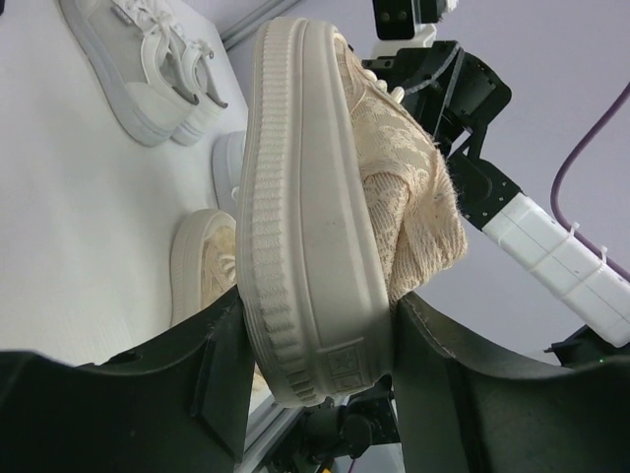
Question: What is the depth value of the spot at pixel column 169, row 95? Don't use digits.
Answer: forty-four centimetres

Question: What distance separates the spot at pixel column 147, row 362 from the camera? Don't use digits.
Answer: seven centimetres

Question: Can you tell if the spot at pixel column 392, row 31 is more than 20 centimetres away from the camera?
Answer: yes

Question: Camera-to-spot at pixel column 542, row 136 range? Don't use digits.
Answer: sixty-nine centimetres

